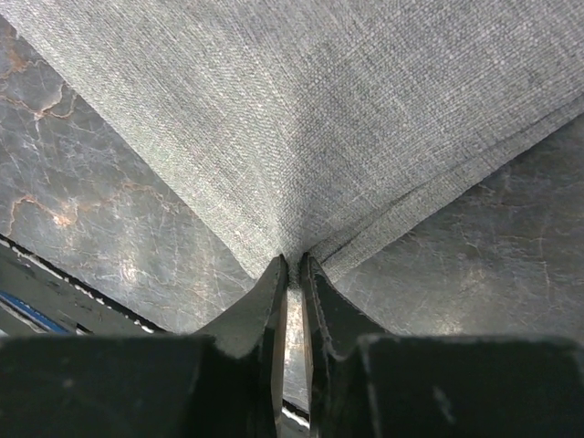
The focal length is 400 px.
**Can you estimate how far the surface at (256, 263) is from the surface at (442, 165), in millimeters? Just the number.**
89

**Find the distance between the surface at (173, 282) and the surface at (333, 230). [millimeters] Just the number.**
111

**How far into the scene is the surface at (256, 263), counting from the camera, in millimeters? Just the number.**
173

**Depth of the surface at (296, 326) from the viewer, in millimeters? Just the number.**
183

**Is the camera more than 97 mm away from the surface at (333, 230)? True or false?**
True

**Could you check which is nearer to the camera, the surface at (442, 165) or the surface at (173, 282)?**
surface at (442, 165)

